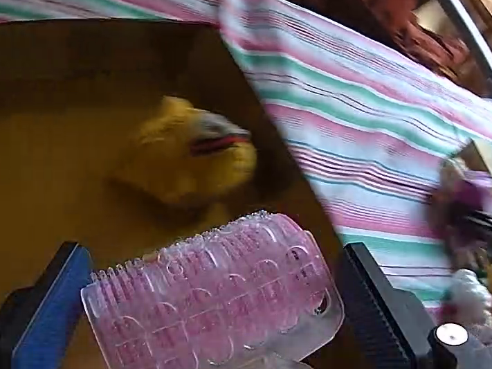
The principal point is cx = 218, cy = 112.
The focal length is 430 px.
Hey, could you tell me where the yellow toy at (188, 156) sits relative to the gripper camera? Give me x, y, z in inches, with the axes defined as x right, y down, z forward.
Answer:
(-0.5, 0.5, 9.1)
